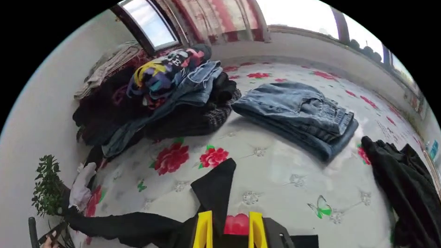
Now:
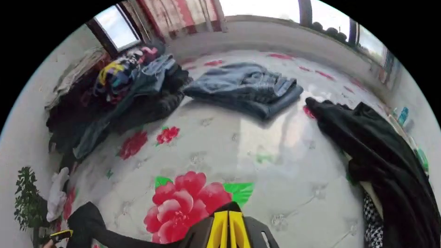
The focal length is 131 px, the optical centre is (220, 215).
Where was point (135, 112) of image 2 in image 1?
[176, 122]
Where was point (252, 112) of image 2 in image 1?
[312, 149]
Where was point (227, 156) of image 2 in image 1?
[283, 202]
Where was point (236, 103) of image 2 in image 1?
[293, 134]
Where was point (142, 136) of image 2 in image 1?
[182, 151]
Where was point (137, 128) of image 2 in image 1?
[176, 139]
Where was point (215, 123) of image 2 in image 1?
[270, 154]
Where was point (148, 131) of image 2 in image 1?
[189, 147]
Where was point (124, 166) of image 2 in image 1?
[160, 183]
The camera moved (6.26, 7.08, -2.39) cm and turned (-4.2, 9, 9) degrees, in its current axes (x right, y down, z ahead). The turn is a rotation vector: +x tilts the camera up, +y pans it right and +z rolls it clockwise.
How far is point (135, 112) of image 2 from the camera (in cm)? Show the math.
Same point in image 1: (176, 122)
Lens distortion: too large to triangulate
Depth by eye: about 33.5 cm
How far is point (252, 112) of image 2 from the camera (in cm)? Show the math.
Same point in image 1: (312, 149)
Lens distortion: too large to triangulate
Depth by eye: about 29.5 cm
